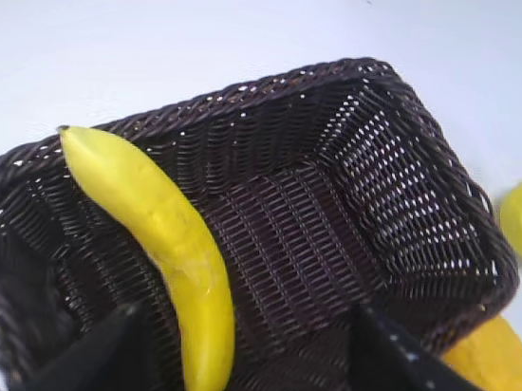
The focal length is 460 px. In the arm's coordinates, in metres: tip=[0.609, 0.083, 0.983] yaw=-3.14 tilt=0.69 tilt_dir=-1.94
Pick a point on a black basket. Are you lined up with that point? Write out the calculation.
Black basket: pixel (428, 203)
Spot straight below the gripper: (154, 343)
Offset right in the image ≈ 0.160 m
Offset up in the image ≈ 0.089 m
Image right, in the arm's axes = (cos(yaw), sin(yaw)) = (cos(-3.14), sin(-3.14)) = (-1.000, -0.002)
Image up, in the arm's axes = (-sin(yaw), cos(yaw)) = (0.002, -1.000)
Move = offset right * image right + offset up * image up = 0.160 * (-1.000, -0.002) + 0.089 * (0.002, -1.000) = (-0.160, -0.089) m
Target = tip + move = (0.609, 0.083) + (-0.160, -0.089) = (0.449, -0.006) m
Length of the move = sqrt((-0.160)^2 + (-0.089)^2) = 0.183 m
Lined up (within 0.02 m)? 0.183 >= 0.02, so no
